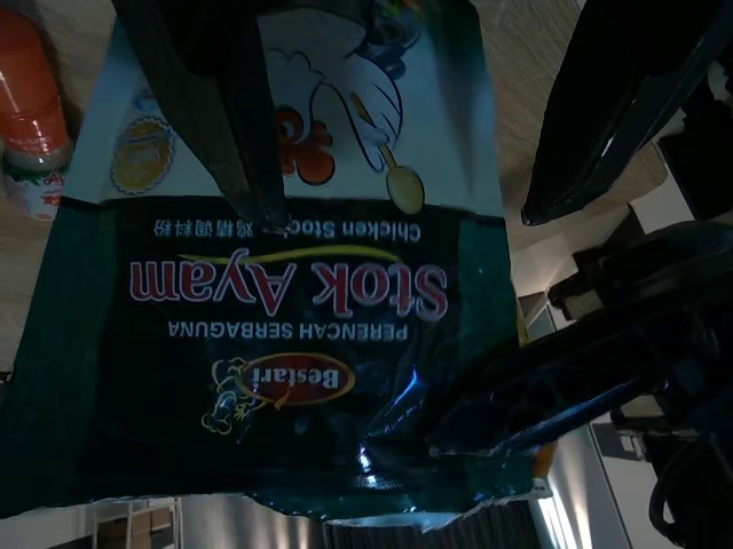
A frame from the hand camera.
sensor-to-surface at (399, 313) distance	5.4 inches
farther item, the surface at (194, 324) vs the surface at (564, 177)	The surface at (194, 324)
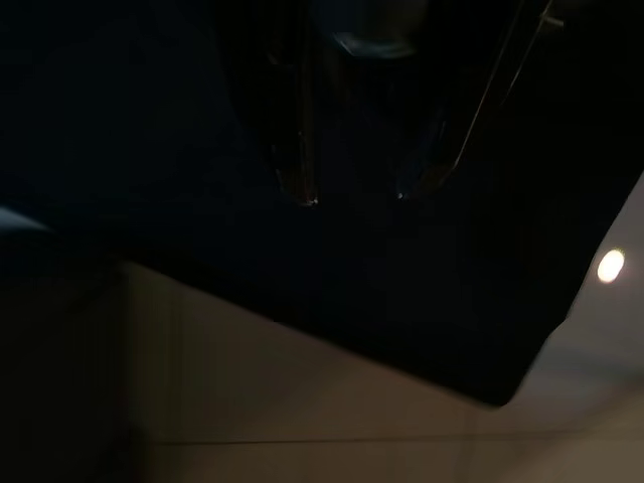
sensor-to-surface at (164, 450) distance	31.8 inches
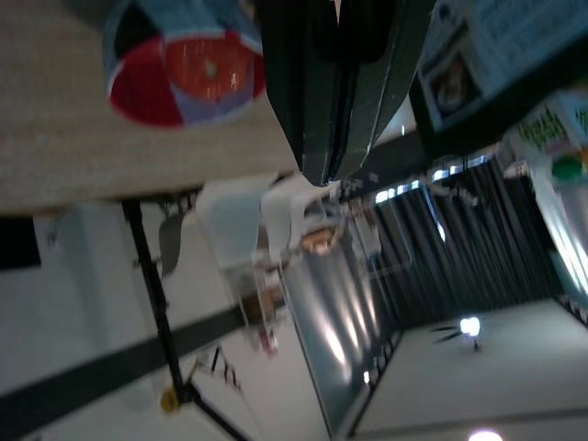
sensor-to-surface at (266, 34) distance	2.6 inches
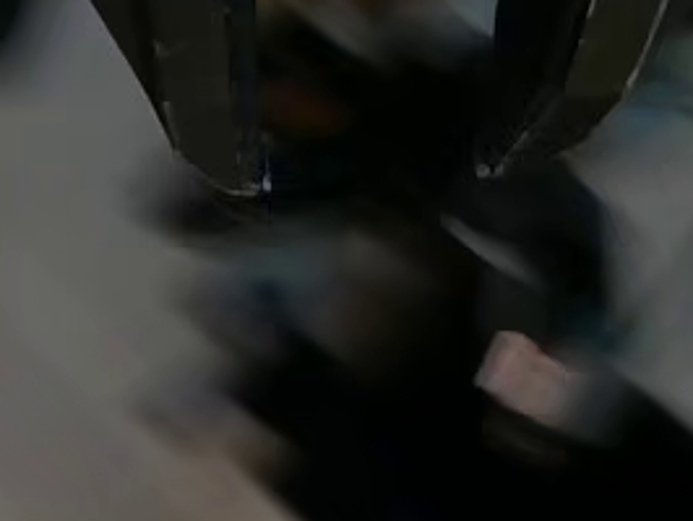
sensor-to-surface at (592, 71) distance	3.5 inches
